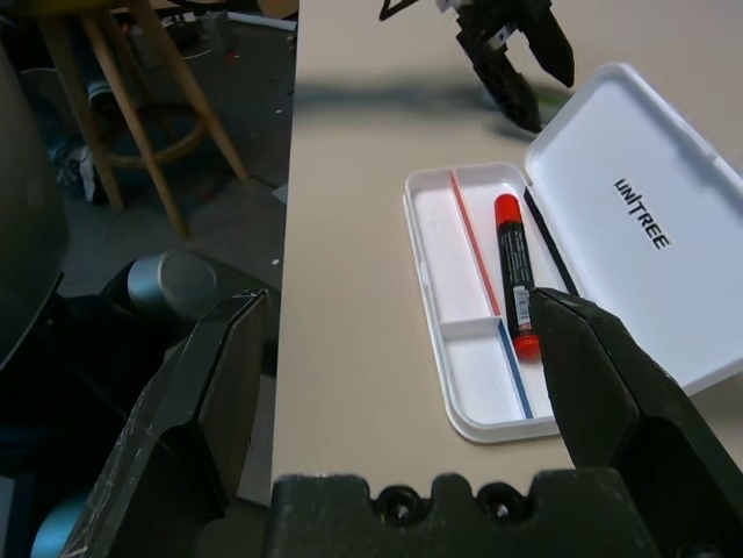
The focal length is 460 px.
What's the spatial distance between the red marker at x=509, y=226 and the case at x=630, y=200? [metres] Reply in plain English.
Taking depth into account, the red marker at x=509, y=226 and the case at x=630, y=200 are 0.07 metres apart.

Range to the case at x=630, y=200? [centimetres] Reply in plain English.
The camera sees the case at x=630, y=200 at a depth of 25 centimetres.

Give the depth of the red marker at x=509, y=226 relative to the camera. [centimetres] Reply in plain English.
The camera sees the red marker at x=509, y=226 at a depth of 29 centimetres.

